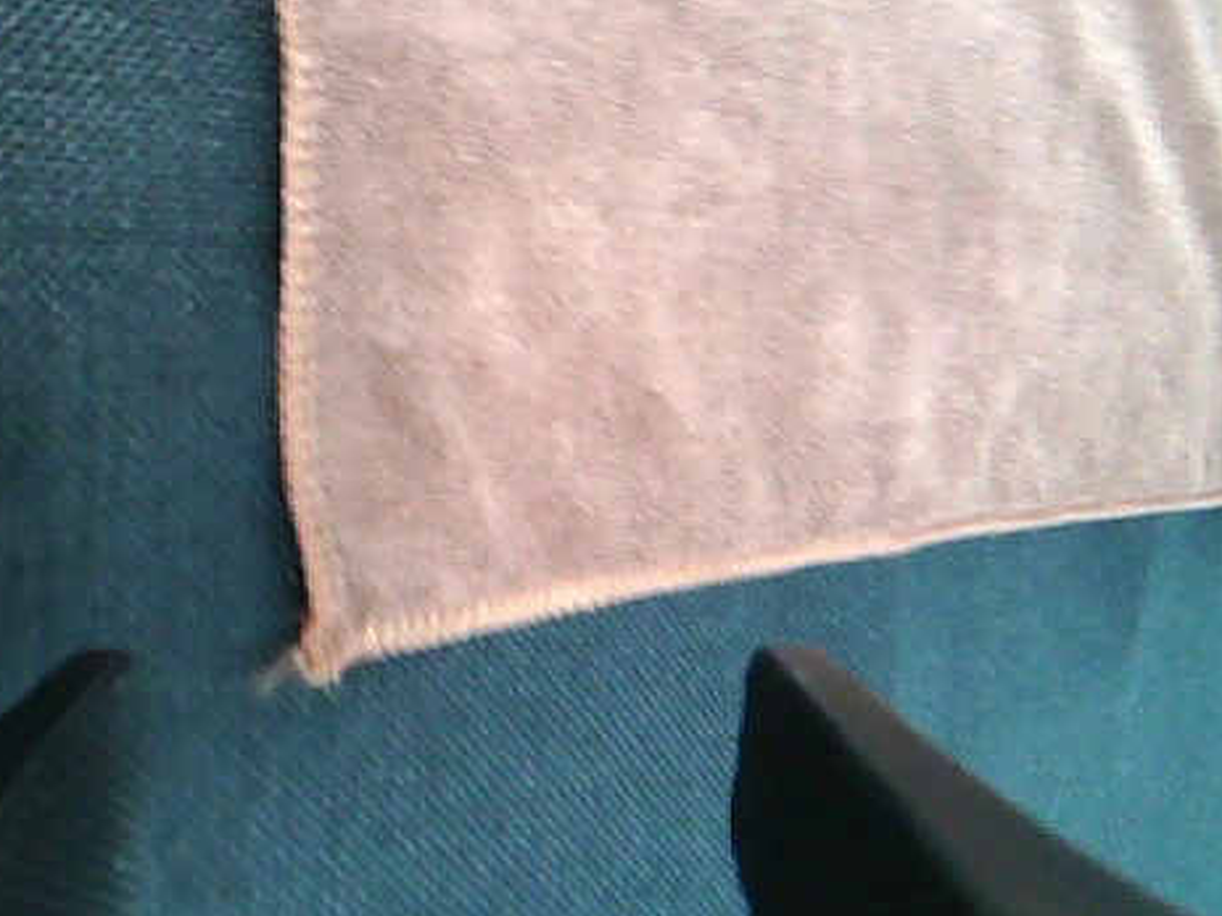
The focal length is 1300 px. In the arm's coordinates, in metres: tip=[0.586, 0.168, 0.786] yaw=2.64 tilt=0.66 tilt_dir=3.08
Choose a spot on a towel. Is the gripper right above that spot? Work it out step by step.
Towel: at (764, 223)
Spot straight below the gripper: (168, 605)
Gap right in the picture ≈ 0.120 m
Gap up in the picture ≈ 0.053 m
Picture right, in the arm's axes = (cos(yaw), sin(yaw)) = (cos(2.64), sin(2.64)) = (-0.877, 0.481)
Picture up, in the arm's axes = (-sin(yaw), cos(yaw)) = (-0.481, -0.877)
Move = gap right × picture right + gap up × picture up = 0.120 × (-0.877, 0.481) + 0.053 × (-0.481, -0.877) = (-0.131, 0.011) m
Target = tip + move = (0.586, 0.168) + (-0.131, 0.011) = (0.455, 0.179) m
Distance to move = √((-0.131)² + 0.011²) = 0.131 m
Lined up (within 0.02 m)? 0.131 ≥ 0.02, so no
